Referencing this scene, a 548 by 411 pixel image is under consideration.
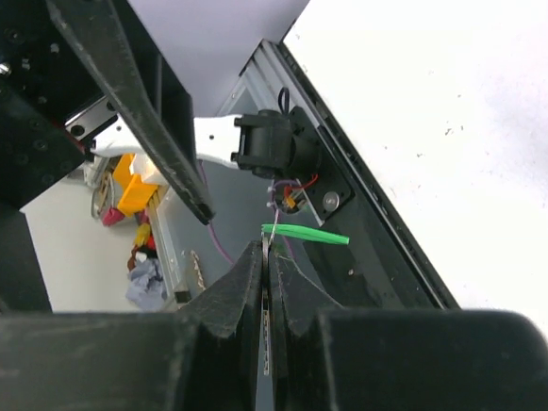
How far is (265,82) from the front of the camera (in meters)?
0.713

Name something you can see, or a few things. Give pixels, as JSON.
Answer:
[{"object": "keyring", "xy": [305, 234]}]

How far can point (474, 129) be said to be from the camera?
1.359 feet

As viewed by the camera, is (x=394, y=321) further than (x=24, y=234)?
No

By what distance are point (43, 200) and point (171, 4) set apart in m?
2.613

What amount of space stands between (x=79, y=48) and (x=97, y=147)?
1.379 ft

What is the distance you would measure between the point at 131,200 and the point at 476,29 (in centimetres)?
89.1

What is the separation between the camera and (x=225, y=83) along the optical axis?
2.556 feet

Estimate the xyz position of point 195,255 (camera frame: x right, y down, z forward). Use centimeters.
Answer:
(-17.4, 11.2, 82.5)

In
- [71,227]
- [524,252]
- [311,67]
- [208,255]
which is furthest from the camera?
[71,227]

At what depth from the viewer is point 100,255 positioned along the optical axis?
2.641 m

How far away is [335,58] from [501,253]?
37.3 cm

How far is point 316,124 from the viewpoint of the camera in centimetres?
59.6

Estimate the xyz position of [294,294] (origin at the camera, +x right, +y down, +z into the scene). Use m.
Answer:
(0.005, 0.021, 0.090)

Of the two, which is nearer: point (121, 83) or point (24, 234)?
point (121, 83)

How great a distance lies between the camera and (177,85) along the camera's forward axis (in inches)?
6.73

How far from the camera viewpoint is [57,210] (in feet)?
8.890

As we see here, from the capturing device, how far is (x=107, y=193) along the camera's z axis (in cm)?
275.2
